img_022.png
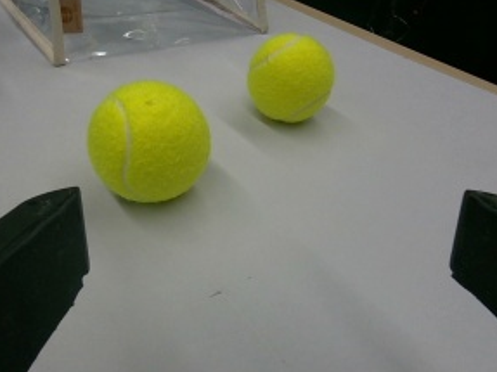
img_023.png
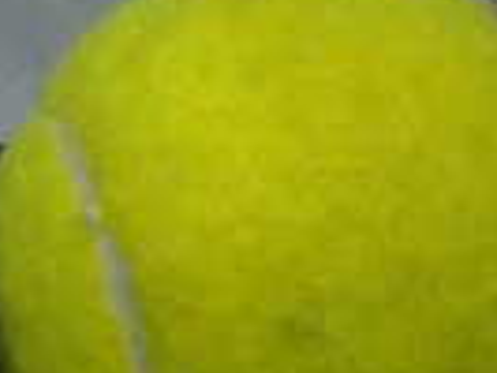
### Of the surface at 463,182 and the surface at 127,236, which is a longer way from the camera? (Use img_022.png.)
surface at 463,182

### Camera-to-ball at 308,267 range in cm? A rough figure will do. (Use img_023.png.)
6

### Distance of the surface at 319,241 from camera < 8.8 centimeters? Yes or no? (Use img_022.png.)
no

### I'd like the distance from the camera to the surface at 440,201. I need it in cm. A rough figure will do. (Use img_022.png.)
25

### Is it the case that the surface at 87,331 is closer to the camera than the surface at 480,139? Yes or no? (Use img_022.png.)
yes

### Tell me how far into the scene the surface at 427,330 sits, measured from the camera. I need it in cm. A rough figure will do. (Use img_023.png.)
6

